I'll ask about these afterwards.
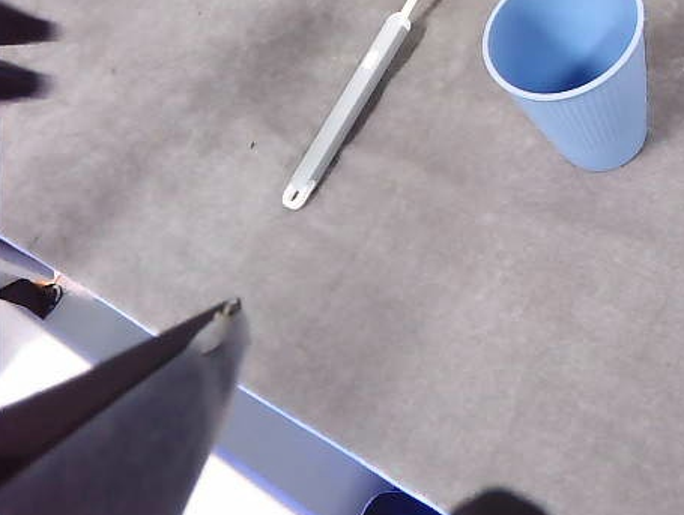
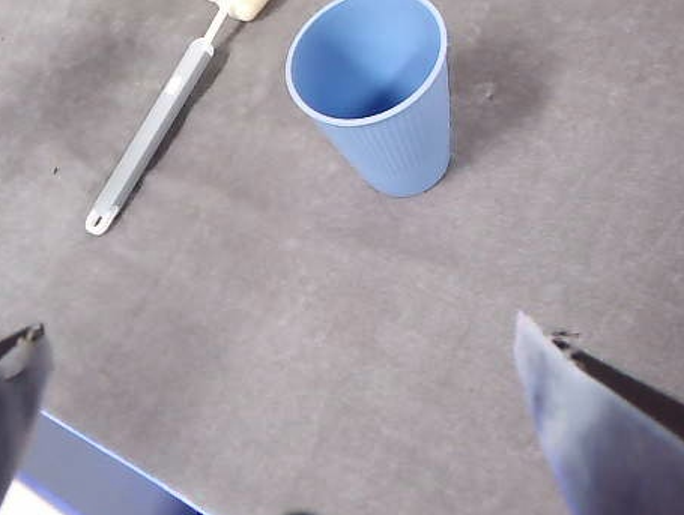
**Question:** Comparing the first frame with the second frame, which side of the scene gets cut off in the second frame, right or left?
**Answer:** Left.

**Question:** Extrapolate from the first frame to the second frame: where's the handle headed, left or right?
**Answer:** Left.

